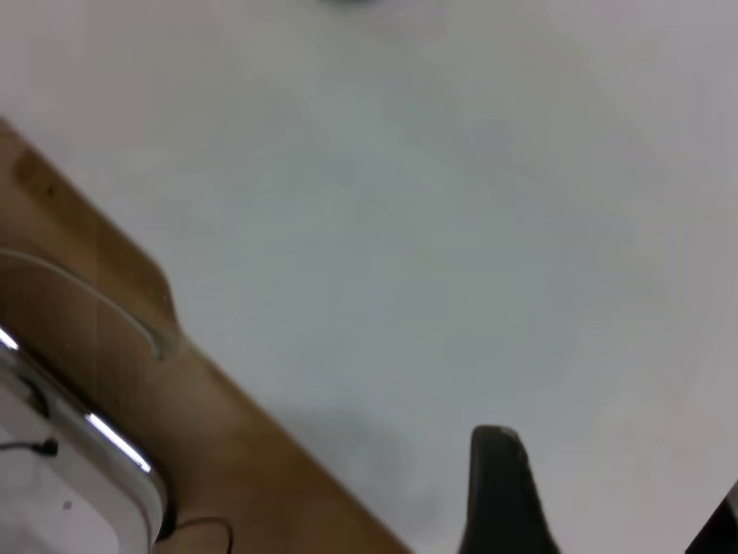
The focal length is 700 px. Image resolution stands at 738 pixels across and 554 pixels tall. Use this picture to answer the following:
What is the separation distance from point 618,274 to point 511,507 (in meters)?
0.51

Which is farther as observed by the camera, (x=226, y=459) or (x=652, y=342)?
(x=652, y=342)

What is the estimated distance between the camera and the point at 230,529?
1.656 feet

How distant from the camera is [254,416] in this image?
51.4 cm

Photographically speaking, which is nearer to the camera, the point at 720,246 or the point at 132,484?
the point at 132,484

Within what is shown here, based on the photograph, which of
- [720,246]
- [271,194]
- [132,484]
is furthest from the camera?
[720,246]

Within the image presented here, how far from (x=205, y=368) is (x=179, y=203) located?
124 mm

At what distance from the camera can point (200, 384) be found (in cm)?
51.0

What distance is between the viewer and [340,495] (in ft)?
1.70

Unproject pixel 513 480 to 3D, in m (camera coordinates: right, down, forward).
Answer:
(0.022, 0.029, 0.104)

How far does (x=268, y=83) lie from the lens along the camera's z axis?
0.54m

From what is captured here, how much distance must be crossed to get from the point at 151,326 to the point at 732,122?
50.9 centimetres

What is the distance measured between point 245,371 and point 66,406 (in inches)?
4.88

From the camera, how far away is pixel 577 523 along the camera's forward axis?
544 millimetres

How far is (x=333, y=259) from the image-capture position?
0.54m

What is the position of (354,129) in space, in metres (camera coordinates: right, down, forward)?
(-0.006, -0.120, 0.550)

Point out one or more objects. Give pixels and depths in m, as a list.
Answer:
- wooden floor (105, 382): 0.500 m

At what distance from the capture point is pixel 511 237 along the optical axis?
562 mm
